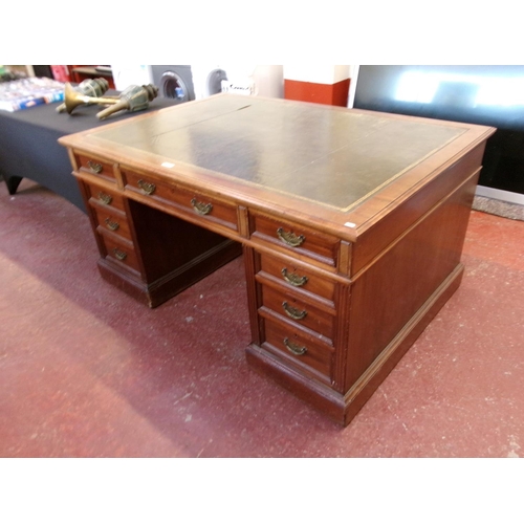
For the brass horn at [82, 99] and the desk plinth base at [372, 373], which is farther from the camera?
The brass horn

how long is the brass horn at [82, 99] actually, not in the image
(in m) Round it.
0.3 meters

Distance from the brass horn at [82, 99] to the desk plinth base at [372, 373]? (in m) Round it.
2.4 meters

